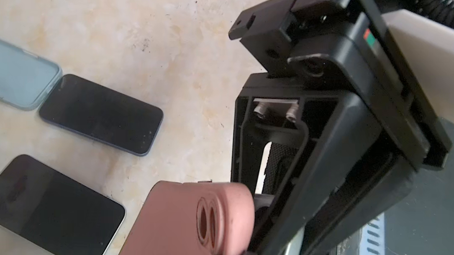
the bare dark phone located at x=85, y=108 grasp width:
0.070 meters
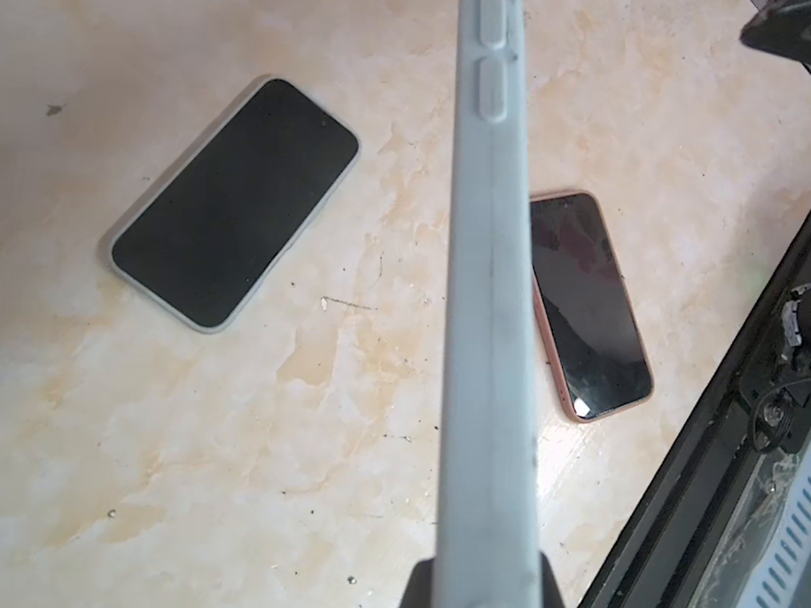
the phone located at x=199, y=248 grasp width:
0.075 meters
